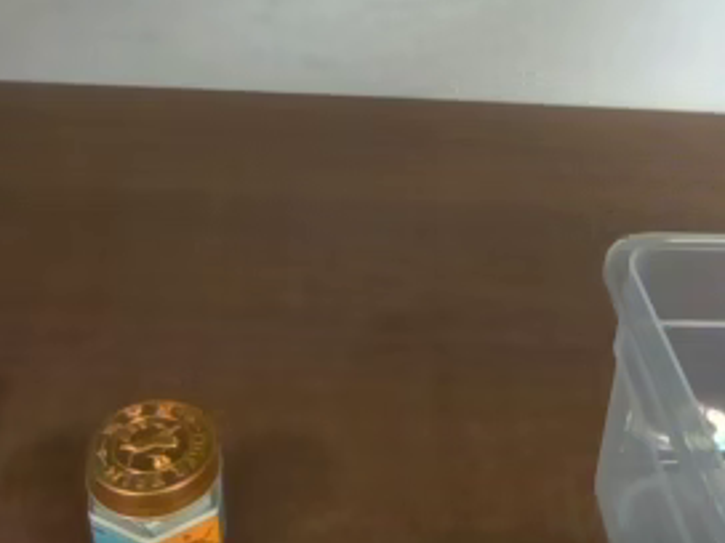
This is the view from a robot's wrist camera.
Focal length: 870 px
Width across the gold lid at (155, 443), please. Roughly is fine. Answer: Approx. 4 cm.
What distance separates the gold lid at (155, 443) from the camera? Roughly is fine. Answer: Approx. 26 cm.
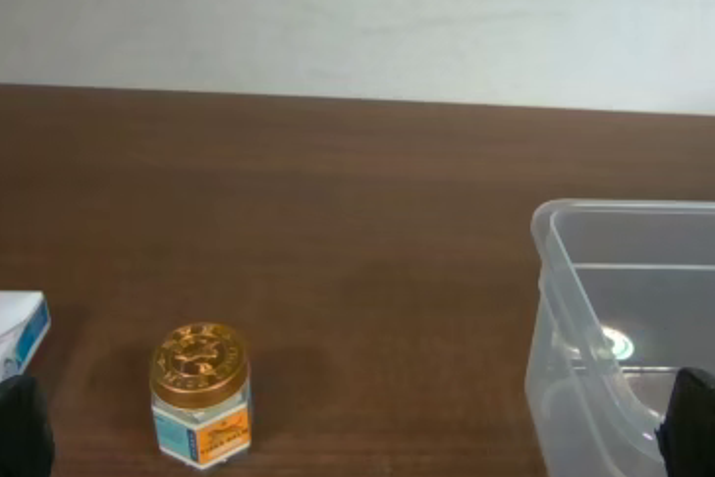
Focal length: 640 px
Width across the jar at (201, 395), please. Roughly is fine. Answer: Approx. 4 cm.
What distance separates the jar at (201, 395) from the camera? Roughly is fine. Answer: Approx. 25 cm.
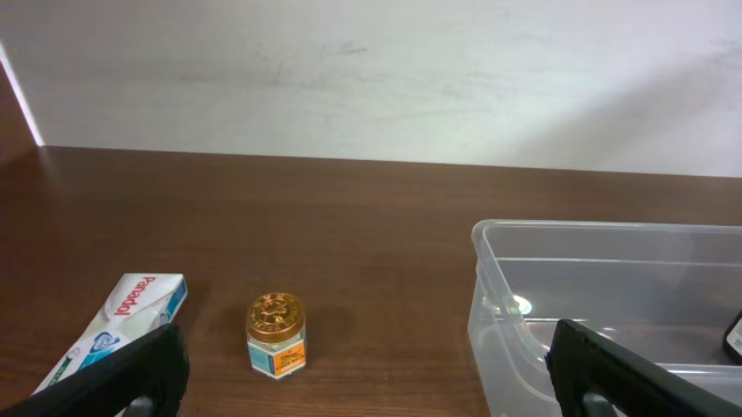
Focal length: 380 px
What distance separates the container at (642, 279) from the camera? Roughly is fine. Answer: Approx. 31 cm.
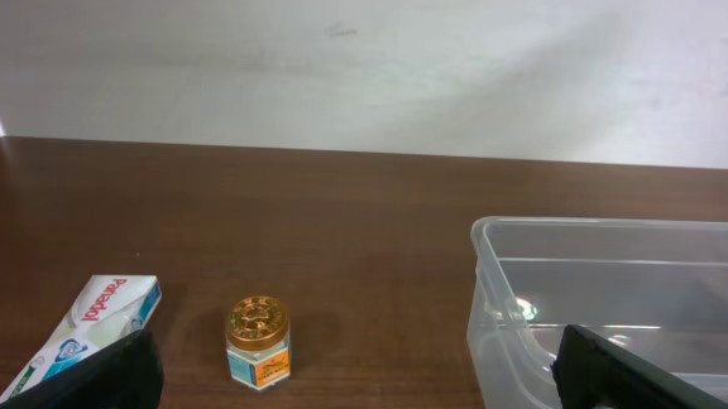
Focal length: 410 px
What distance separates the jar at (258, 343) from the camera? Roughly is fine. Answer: Approx. 25 cm.
